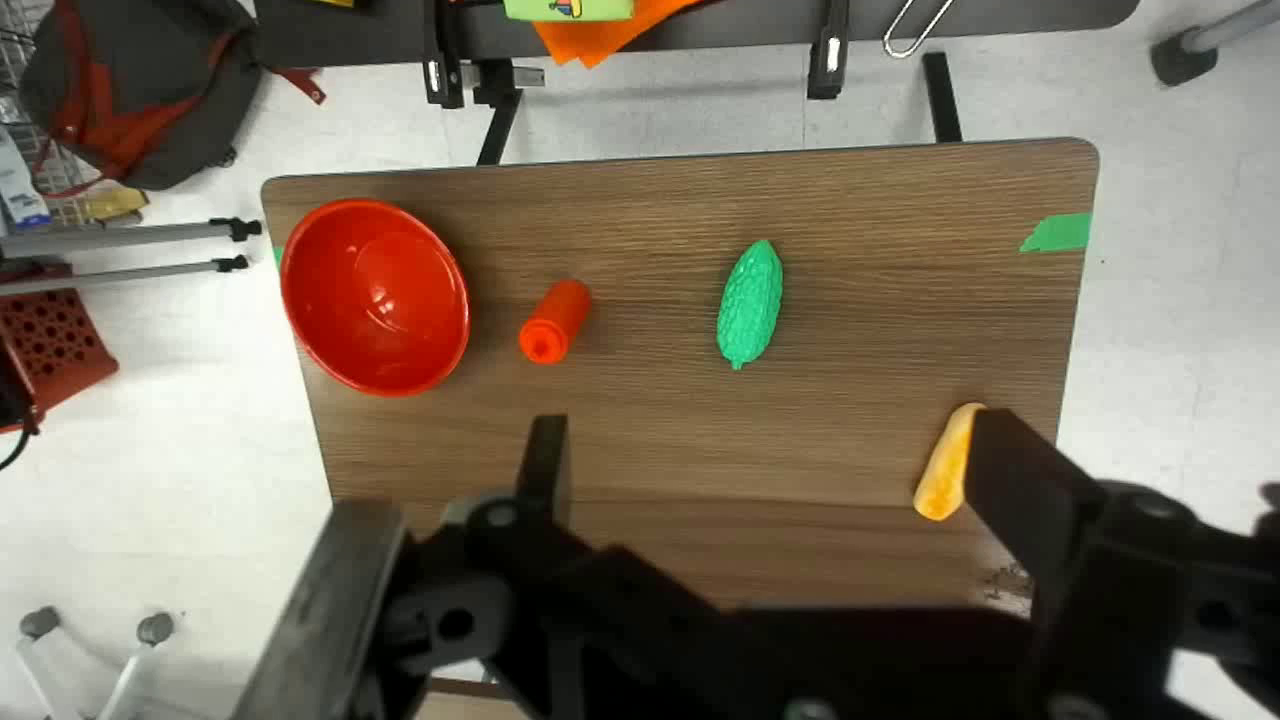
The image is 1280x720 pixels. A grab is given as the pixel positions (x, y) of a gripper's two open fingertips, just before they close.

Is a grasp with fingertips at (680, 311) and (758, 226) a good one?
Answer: No

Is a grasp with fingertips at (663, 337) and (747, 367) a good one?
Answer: No

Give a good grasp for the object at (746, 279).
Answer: [[711, 289], [791, 307]]

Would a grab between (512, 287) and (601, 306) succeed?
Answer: No

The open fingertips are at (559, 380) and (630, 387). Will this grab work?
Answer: No

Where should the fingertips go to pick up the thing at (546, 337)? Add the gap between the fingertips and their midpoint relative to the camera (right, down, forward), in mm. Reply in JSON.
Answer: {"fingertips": [[526, 300], [585, 353]], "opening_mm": 57, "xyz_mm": [-65, -27, 537]}

